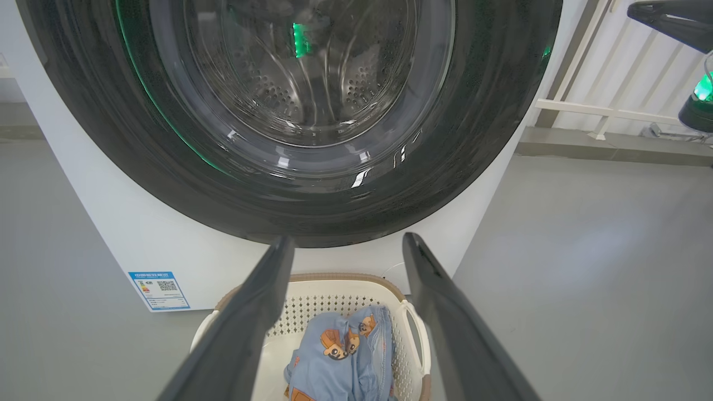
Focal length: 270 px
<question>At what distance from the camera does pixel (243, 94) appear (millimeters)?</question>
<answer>316 mm</answer>
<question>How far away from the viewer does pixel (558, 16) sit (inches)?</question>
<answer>9.1 in</answer>
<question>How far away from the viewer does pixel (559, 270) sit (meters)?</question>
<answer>0.668 m</answer>
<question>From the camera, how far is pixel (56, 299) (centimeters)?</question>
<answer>48.5 cm</answer>
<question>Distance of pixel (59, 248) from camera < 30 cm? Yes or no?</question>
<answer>No</answer>
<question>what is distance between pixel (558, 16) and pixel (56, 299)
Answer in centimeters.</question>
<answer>86.2 cm</answer>
